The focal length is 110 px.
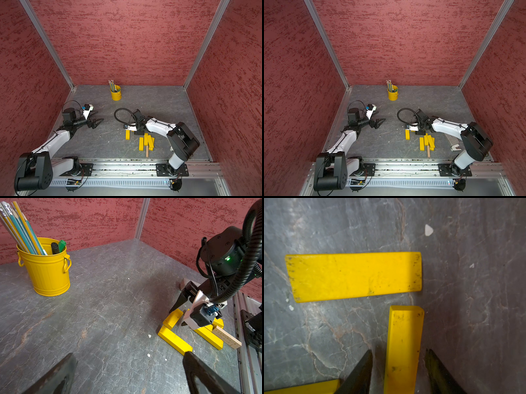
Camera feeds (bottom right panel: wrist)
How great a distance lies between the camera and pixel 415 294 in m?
0.109

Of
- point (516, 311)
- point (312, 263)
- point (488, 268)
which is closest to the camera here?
point (312, 263)

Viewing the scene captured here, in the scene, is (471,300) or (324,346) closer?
(324,346)

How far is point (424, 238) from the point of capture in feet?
0.334

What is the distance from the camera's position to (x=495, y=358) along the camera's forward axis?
153 millimetres

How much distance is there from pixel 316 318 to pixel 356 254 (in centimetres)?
6.1

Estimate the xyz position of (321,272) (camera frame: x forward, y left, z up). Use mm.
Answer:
(75, 49, 15)

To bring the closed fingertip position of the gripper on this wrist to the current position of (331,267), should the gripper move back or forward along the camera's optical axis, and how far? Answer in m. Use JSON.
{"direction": "back", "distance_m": 0.021}

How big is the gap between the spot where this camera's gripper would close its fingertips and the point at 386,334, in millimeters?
23

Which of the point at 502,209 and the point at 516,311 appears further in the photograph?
the point at 516,311

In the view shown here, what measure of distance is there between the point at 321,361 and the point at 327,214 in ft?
0.373

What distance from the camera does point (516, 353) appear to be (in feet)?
0.524

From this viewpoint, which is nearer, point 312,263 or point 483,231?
point 312,263

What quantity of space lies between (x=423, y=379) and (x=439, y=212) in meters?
0.167

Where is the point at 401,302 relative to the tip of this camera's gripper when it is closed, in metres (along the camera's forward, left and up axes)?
(0.011, -0.003, 0.043)

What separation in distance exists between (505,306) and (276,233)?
23.8cm

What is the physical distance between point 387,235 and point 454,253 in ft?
0.228

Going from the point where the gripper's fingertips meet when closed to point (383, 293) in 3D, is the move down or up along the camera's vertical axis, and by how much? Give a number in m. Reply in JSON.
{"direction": "up", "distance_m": 0.051}

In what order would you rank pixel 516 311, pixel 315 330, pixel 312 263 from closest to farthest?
pixel 312 263 → pixel 315 330 → pixel 516 311

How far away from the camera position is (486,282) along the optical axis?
4.94 inches

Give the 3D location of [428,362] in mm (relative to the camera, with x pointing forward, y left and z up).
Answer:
(87, -27, -49)

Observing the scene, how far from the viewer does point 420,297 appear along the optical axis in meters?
0.111

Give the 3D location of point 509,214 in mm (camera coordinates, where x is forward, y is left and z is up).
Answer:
(115, -125, 83)

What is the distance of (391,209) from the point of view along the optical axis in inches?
3.61

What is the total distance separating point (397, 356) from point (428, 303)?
0.187 ft

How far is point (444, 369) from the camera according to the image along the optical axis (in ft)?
0.232

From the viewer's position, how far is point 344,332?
101 mm
